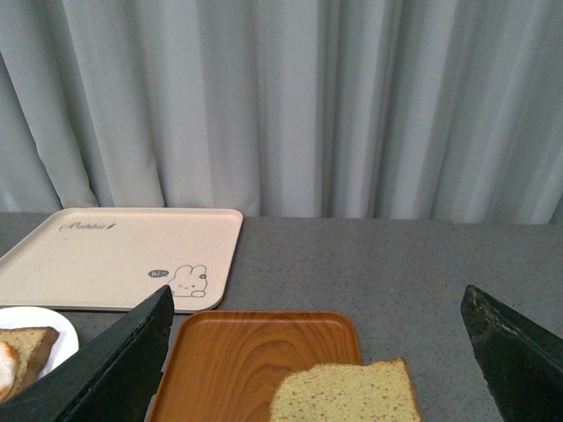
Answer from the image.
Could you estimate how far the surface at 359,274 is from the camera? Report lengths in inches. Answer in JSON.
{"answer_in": 21.1}

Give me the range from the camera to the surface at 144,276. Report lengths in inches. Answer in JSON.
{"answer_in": 20.8}

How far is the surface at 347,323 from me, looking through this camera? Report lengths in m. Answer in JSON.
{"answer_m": 0.440}

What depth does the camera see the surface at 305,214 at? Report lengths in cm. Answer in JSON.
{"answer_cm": 68.5}

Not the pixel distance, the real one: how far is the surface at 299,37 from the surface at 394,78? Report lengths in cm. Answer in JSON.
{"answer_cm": 17.5}

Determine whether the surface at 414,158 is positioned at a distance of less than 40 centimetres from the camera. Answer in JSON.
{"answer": false}

